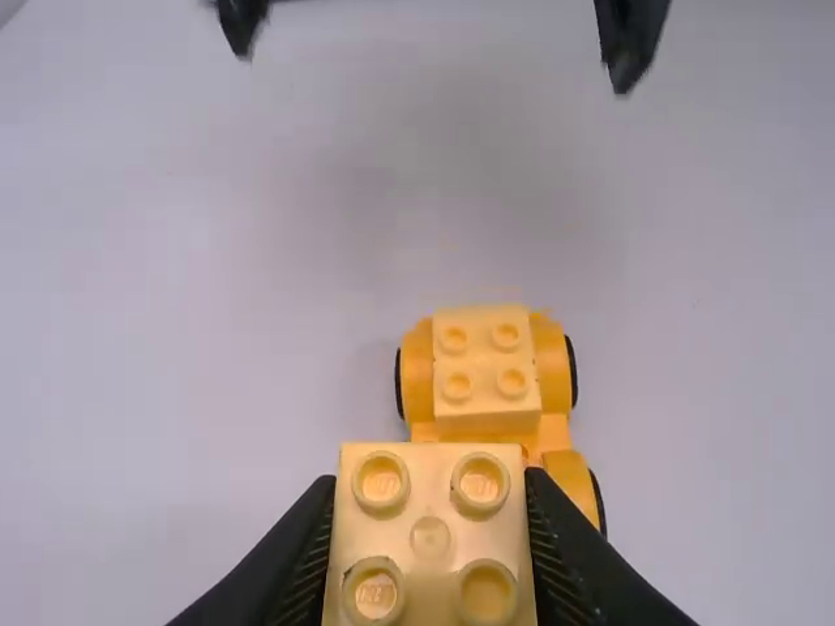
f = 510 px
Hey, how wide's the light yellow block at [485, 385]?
3.1 centimeters.

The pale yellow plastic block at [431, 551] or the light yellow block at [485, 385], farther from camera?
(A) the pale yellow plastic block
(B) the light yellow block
B

